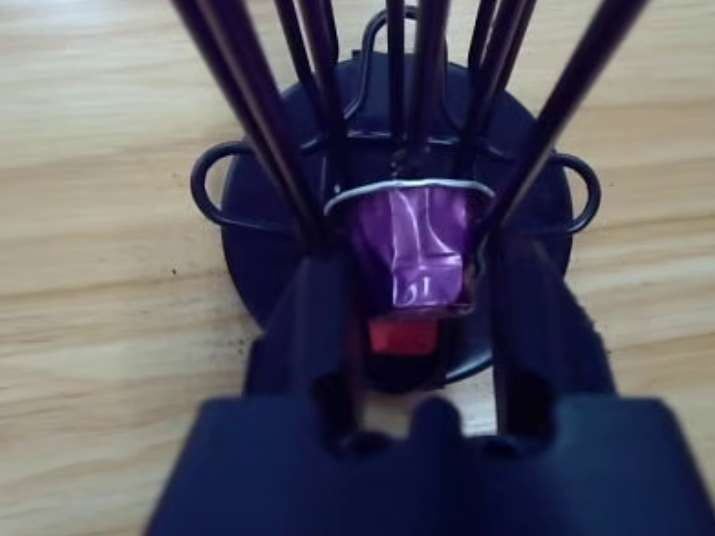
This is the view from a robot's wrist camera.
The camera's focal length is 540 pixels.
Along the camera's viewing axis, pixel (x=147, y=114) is 7.5 inches out.
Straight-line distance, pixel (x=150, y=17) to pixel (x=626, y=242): 7.1 inches.
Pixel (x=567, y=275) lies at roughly 6.7 inches from the camera.
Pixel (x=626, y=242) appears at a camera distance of 6.7 inches.
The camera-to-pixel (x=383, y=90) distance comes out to 6.9 inches.
